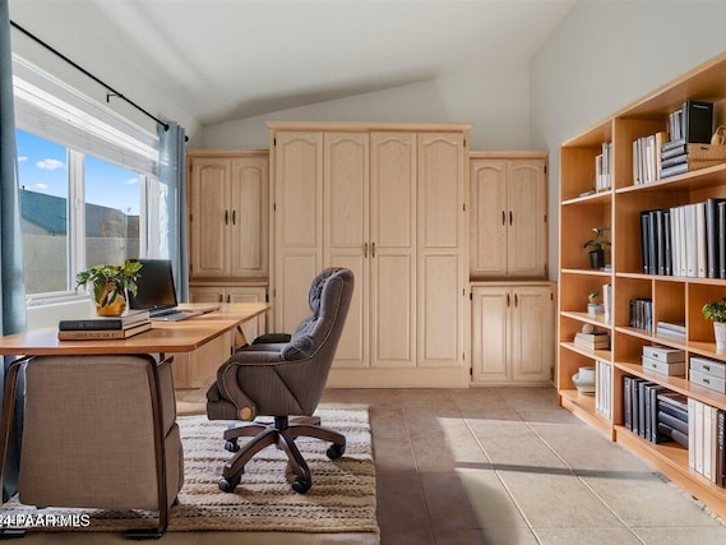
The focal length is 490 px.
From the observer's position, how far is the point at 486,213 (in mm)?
4326

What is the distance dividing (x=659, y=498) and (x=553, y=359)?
2.02 m

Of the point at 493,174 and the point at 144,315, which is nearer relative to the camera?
the point at 144,315

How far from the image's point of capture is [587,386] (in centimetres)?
345

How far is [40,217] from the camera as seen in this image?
2.75m

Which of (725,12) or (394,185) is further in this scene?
(394,185)

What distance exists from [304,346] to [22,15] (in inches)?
81.7

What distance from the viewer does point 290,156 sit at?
411cm

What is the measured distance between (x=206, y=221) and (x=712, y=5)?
150 inches

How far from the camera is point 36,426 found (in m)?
1.86

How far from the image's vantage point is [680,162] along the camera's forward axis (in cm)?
232

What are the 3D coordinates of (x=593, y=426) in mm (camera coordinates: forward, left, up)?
(3120, -1482, -990)

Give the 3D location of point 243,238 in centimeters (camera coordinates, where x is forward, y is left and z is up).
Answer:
(437, 106, 31)

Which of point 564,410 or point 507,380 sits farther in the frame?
point 507,380

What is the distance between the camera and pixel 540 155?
4.29 m

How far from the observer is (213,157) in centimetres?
438

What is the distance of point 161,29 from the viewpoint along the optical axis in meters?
3.02

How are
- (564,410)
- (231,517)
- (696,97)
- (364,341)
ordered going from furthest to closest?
(364,341) → (564,410) → (696,97) → (231,517)

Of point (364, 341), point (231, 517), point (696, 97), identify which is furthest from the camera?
point (364, 341)

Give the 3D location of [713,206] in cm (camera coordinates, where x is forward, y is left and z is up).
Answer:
(212, -153, 29)

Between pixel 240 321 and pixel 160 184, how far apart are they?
6.79ft

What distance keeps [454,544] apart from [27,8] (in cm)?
308

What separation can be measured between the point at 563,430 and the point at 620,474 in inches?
25.6
